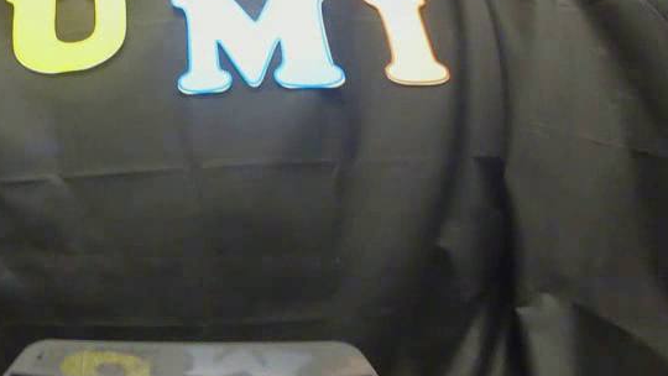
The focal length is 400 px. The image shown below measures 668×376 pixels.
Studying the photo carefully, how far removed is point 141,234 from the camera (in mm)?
762

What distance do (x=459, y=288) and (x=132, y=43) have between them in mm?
1016

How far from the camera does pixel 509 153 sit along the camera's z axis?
0.951 meters

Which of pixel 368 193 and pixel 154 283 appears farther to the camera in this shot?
pixel 368 193

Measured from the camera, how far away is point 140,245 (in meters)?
0.761

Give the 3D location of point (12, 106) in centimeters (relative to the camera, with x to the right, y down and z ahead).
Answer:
(-65.9, -23.7, 66.0)

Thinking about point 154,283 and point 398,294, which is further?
point 398,294

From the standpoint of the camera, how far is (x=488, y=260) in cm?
98.5

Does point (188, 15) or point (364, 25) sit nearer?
point (188, 15)

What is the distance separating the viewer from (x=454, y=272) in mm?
989

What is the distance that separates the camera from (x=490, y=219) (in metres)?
0.980

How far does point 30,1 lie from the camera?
0.666m

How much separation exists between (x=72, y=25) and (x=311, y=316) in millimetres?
940

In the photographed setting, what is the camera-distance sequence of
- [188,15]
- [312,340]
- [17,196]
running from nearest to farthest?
[17,196], [188,15], [312,340]

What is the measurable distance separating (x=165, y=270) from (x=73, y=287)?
0.213 meters

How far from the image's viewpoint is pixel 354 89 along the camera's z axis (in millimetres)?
882

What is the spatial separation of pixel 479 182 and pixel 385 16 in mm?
494

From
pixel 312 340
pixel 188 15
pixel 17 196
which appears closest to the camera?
pixel 17 196

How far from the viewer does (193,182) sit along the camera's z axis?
79.4cm

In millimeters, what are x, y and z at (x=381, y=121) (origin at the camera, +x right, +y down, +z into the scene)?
(114, -168, 902)

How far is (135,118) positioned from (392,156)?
22.14 inches

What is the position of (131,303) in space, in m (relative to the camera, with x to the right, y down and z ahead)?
(-0.424, 0.285, 0.754)

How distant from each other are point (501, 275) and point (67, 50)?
1.189 meters
